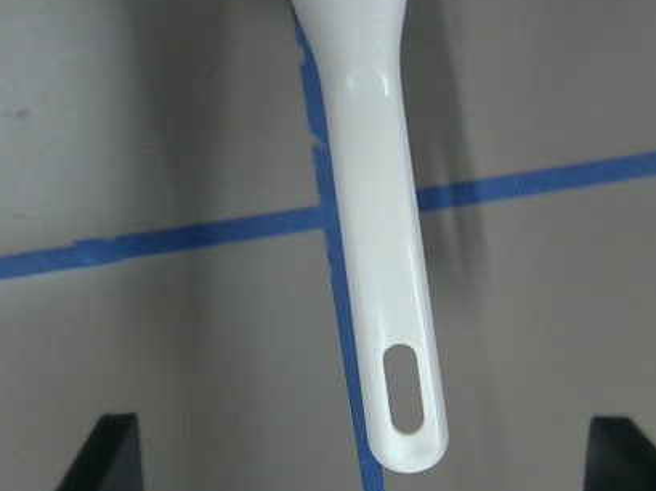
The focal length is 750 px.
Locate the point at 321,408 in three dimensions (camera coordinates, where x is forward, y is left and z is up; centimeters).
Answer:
(32.7, 0.3, -7.1)

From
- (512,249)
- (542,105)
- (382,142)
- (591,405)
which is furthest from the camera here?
(591,405)

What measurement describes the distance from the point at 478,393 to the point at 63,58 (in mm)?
217

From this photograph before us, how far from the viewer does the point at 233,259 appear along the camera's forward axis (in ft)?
0.978

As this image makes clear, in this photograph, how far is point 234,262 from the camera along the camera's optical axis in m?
0.299

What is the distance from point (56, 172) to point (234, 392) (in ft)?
0.384

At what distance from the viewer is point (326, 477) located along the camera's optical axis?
0.340 metres

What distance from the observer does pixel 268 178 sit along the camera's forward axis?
0.287m

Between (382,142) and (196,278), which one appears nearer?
(382,142)

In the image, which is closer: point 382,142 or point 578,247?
point 382,142

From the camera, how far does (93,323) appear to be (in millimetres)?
305

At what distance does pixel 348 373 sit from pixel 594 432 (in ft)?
0.607

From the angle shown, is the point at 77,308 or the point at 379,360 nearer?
the point at 379,360

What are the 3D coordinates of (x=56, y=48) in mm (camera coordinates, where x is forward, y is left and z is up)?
(265, 96, 70)

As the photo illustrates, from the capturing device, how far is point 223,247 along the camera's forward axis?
296 millimetres

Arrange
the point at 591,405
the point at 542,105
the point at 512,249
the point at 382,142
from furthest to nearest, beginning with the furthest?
the point at 591,405, the point at 512,249, the point at 542,105, the point at 382,142

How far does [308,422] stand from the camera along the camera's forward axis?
32.9 cm

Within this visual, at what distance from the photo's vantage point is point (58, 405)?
0.318m

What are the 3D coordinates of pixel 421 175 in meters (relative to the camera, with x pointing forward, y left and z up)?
(0.291, -0.036, 0.027)

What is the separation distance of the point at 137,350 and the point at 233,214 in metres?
0.073

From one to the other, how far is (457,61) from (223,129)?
0.293ft

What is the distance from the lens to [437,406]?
226 mm

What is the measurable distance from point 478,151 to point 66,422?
0.207m
